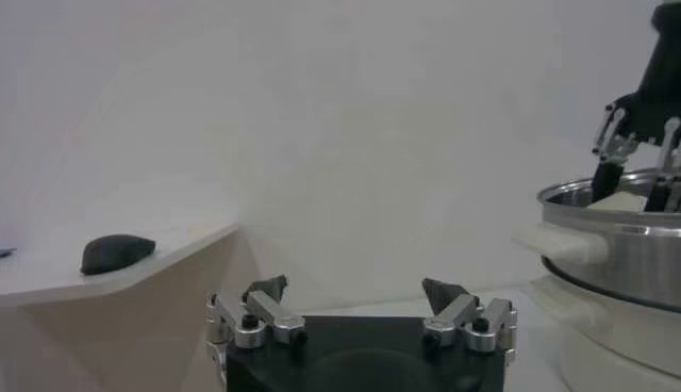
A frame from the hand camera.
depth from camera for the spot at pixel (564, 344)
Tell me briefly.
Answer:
It's about 15.2 in away.
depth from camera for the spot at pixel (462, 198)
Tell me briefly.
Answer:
It's about 26.3 in away.
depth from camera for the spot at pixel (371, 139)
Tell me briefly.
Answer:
It's about 26.4 in away.
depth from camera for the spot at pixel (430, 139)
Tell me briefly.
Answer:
It's about 25.9 in away.
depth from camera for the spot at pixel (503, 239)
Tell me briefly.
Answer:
It's about 26.4 in away.
